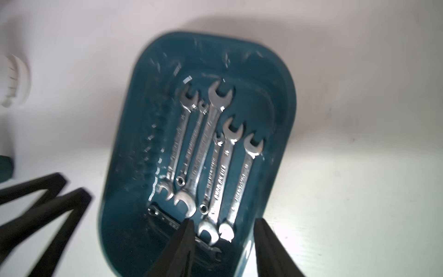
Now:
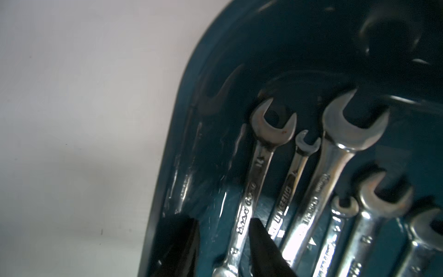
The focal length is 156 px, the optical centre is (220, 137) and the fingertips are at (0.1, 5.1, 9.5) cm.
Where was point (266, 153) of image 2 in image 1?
[186, 111]
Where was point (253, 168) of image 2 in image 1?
[180, 119]
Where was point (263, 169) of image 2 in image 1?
[184, 120]
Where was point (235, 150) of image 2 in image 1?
[171, 111]
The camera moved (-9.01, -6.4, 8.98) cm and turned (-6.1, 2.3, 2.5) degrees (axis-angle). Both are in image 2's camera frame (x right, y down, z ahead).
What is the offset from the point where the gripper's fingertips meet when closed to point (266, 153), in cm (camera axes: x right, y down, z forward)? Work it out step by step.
In image 1: (186, 111)
Lens distortion: small
Corrected for the turn = (186, 111) rotated by (6.1, -2.3, -2.5) degrees = (177, 95)
Parallax in x = 177 - 266 = -89 px
Pixels from centre = 177 - 220 = -43 px
Depth = (focal length · move right - pixels from centre · move ahead) / parallax = (156 · (-9.01) - (-43) · 8.98) / (-89) = (-1405.56 - (-386.14)) / (-89) = -1019.42 / (-89) = 11.5 cm
Right of the camera = (x - centre x) · depth / focal length = (266 - 220) · 11.5 / 156 = 3.4 cm
Down from the camera = (y - centre y) · depth / focal length = (153 - 137) · 11.5 / 156 = 1.2 cm
From the fingertips = (right, down, depth) - fingertips = (3.4, 1.2, 11.5) - (0.1, 5.1, 9.5) = (3.3, -3.9, 2.0) cm
Between the fingers? no
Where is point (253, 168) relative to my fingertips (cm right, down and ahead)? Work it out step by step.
In image 1: (180, 119)
Lens distortion: small
Corrected for the turn = (180, 119) rotated by (6.1, -2.3, -2.5) degrees = (171, 104)
Parallax in x = 171 - 253 = -82 px
Pixels from centre = 171 - 220 = -49 px
Depth = (focal length · move right - pixels from centre · move ahead) / parallax = (156 · (-9.01) - (-49) · 8.98) / (-82) = (-1405.56 - (-440.02)) / (-82) = -965.54 / (-82) = 11.8 cm
Right of the camera = (x - centre x) · depth / focal length = (253 - 220) · 11.8 / 156 = 2.5 cm
Down from the camera = (y - centre y) · depth / focal length = (168 - 137) · 11.8 / 156 = 2.3 cm
From the fingertips = (right, down, depth) - fingertips = (2.5, 2.3, 11.8) - (0.1, 5.1, 9.5) = (2.4, -2.8, 2.3) cm
Between the fingers? no
